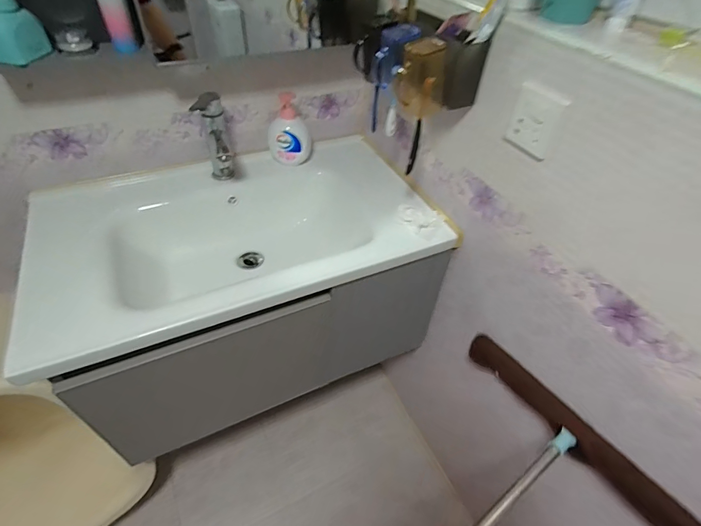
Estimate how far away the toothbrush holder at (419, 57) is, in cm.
70.0
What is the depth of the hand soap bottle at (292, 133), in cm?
91.9
